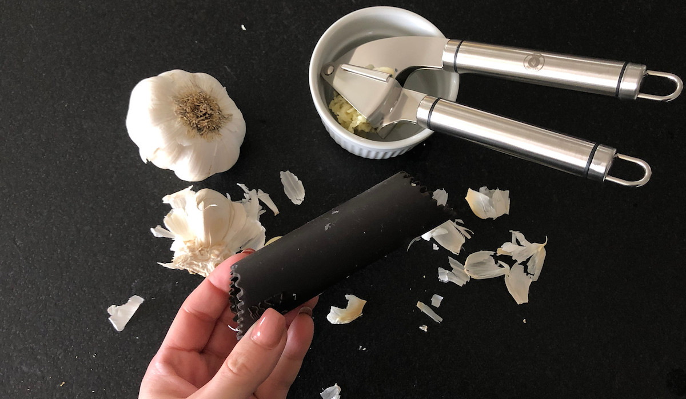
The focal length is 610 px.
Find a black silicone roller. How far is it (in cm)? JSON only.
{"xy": [332, 248], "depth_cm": 31.0}
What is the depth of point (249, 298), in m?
0.304
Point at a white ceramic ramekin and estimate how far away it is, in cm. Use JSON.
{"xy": [417, 81], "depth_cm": 37.6}
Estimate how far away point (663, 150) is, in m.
0.399
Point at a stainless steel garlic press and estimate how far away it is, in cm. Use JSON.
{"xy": [510, 64], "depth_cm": 31.3}
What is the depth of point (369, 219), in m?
0.310
